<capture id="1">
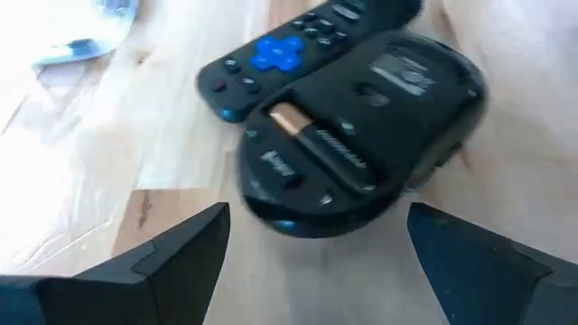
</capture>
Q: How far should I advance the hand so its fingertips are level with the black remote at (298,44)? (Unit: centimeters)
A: Estimated 7.2 cm.
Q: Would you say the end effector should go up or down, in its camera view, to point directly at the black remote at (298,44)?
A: Camera frame says up.
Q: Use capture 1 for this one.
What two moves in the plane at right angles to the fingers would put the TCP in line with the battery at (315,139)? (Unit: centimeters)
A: Translate 0.2 cm to the left and 2.9 cm up.
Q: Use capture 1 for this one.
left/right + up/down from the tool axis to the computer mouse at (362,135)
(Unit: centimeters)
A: 1.4 cm to the right and 3.1 cm up should do it.
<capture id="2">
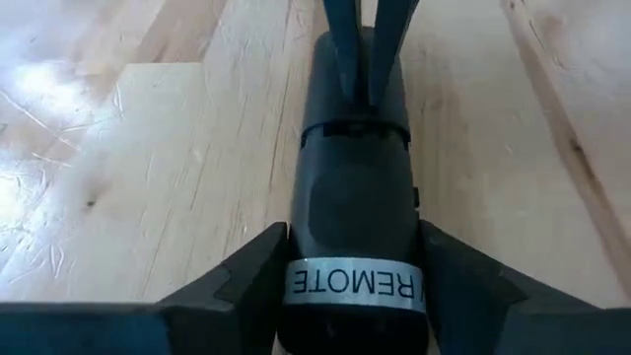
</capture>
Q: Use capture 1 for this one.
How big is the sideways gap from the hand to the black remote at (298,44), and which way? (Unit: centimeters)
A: 0.6 cm to the left.
